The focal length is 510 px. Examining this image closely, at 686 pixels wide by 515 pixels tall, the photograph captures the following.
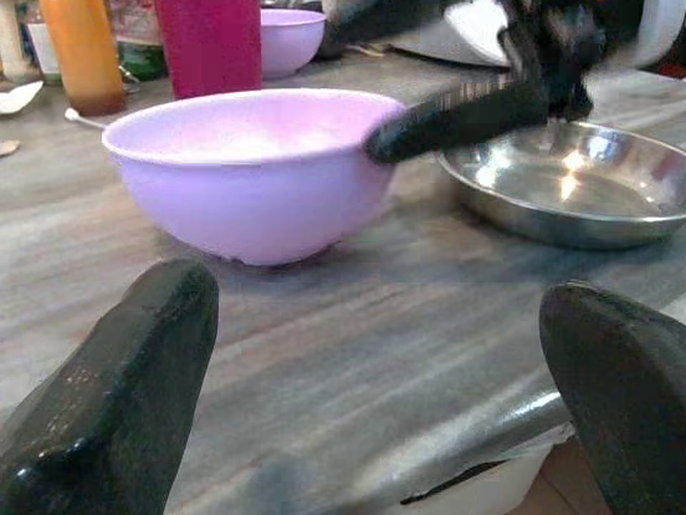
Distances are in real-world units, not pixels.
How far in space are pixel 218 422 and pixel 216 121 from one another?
18.2 cm

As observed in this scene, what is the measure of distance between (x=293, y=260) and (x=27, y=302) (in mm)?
120

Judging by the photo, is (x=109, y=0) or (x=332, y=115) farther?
(x=109, y=0)

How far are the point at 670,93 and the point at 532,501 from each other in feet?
2.322

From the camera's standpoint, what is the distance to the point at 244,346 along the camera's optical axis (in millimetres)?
199

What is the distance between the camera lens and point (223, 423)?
0.168 meters

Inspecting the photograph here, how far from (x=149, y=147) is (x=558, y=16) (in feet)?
0.644

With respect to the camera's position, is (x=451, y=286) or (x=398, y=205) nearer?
(x=451, y=286)

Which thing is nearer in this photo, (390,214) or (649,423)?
(649,423)

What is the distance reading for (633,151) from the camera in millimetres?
321

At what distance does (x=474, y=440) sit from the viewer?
0.167m

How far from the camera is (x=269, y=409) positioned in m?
0.173

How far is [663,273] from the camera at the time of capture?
0.807ft

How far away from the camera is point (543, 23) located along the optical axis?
0.192 m

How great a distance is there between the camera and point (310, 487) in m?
0.149

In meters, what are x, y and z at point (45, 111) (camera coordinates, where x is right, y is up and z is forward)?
(-0.280, 0.137, 0.471)

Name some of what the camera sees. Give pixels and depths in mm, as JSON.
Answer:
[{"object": "steel plate", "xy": [583, 187], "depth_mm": 314}]

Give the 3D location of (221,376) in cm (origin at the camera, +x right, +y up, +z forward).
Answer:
(-4.5, -4.4, 18.5)
